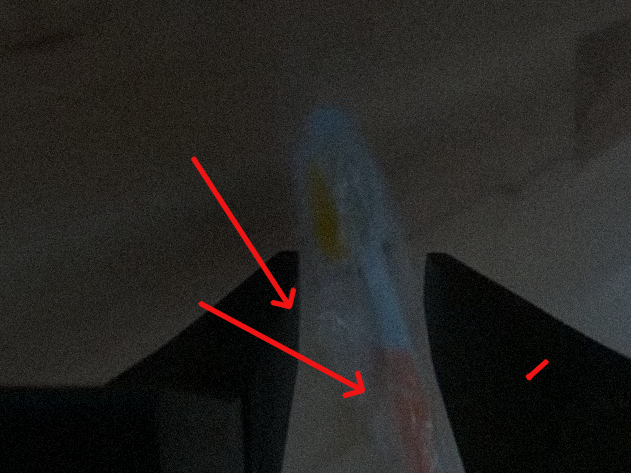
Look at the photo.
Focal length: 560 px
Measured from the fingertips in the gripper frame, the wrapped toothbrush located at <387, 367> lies 1.0cm right, 4.2cm down and 2.4cm forward.
